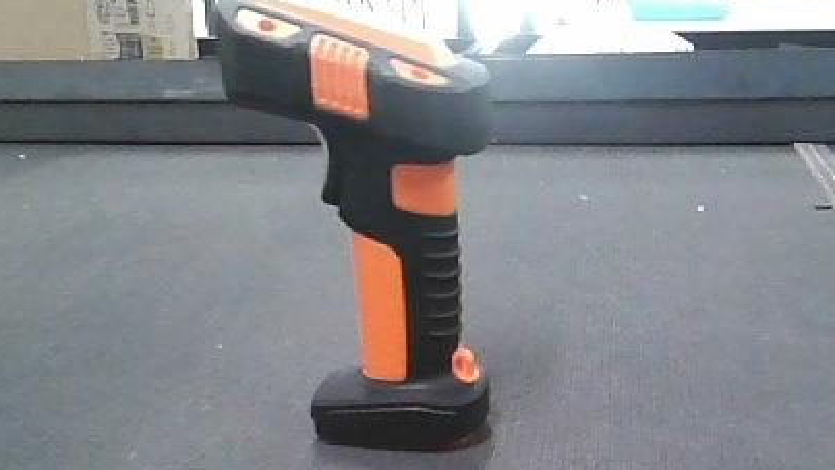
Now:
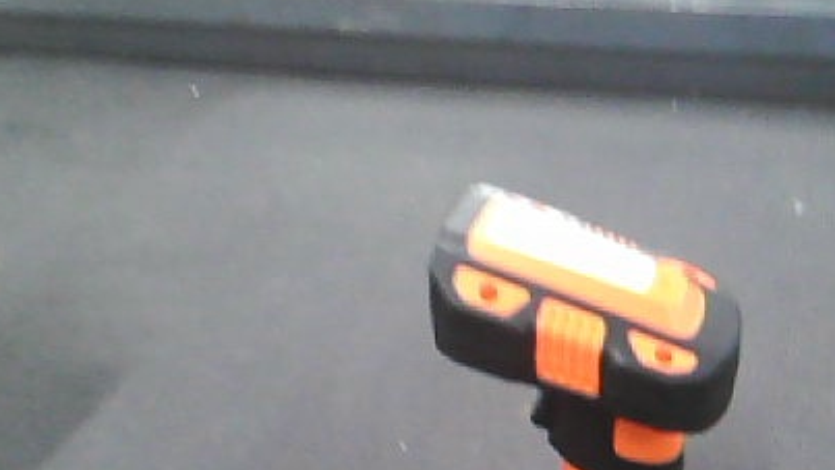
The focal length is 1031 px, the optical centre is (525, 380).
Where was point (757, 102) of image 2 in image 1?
[549, 144]
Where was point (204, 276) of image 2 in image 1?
[25, 260]
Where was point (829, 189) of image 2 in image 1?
[611, 187]
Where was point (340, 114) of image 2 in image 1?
[166, 165]
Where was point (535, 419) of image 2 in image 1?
[325, 197]
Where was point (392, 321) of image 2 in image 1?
[212, 277]
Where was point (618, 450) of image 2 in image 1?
[397, 202]
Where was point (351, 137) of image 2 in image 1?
[176, 177]
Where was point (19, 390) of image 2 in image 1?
out of view
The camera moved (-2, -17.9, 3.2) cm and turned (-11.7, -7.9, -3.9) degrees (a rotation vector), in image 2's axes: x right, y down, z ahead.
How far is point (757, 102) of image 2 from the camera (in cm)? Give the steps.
Match in image 1: (549, 144)
Lens distortion: small
With the camera's turn undone = (549, 144) rotated by (11.7, 7.9, 3.9) degrees = (725, -90)
Parallax in y = -90 - 102 = -192 px
Pixels from centre = -90 - 380 = -470 px
Depth = (focal length × move down - pixels from centre × move ahead) / parallax = (1031 × (-17.9) - (-470) × 3.2) / (-192) = (-18454.9 - (-1504)) / (-192) = -16950.9 / (-192) = 88.3 cm
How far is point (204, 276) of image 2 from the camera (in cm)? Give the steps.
Match in image 1: (25, 260)
Lens distortion: small
With the camera's turn undone = (25, 260) rotated by (11.7, 7.9, 3.9) degrees = (188, 22)
Parallax in y = 22 - 276 = -254 px
Pixels from centre = 22 - 380 = -358 px
Depth = (focal length × move down - pixels from centre × move ahead) / parallax = (1031 × (-17.9) - (-358) × 3.2) / (-254) = (-18454.9 - (-1145.6)) / (-254) = -17309.3 / (-254) = 68.1 cm
